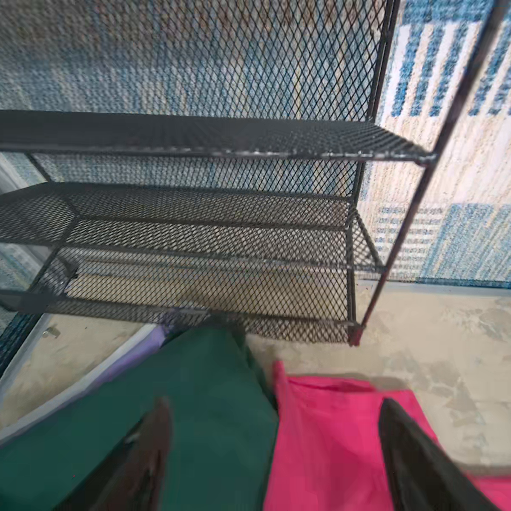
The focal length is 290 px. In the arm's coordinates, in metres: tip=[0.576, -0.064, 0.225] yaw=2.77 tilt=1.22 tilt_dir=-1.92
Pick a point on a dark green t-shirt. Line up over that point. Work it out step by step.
Dark green t-shirt: pixel (214, 411)
Where the gripper would land: (284, 474)
Gap right in the picture ≈ -0.052 m
Gap up in the picture ≈ 0.037 m
Picture right, in the arm's axes = (cos(yaw), sin(yaw)) = (cos(2.77), sin(2.77)) = (-0.932, 0.363)
Picture up, in the arm's axes = (-sin(yaw), cos(yaw)) = (-0.363, -0.932)
Move = gap right × picture right + gap up × picture up = -0.052 × (-0.932, 0.363) + 0.037 × (-0.363, -0.932) = (0.035, -0.053) m
Goal = tip + move = (0.576, -0.064) + (0.035, -0.053) = (0.611, -0.117) m
Length of the move = √(0.035² + (-0.053)²) = 0.064 m
Lined up before the move (within 0.02 m)? 0.064 ≥ 0.02, so no
